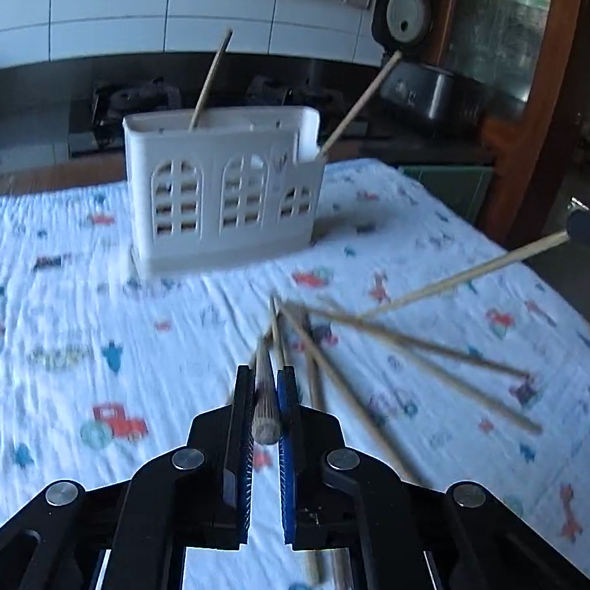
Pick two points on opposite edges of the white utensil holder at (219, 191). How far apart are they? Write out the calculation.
Actual size ≈ 15.7 cm
Edges: (221, 108), (234, 265)
Size in the image = √((234 - 221)² + (265 - 108)²) = 158 px
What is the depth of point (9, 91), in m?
0.86
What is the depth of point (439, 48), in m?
1.17
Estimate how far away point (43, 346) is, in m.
0.29
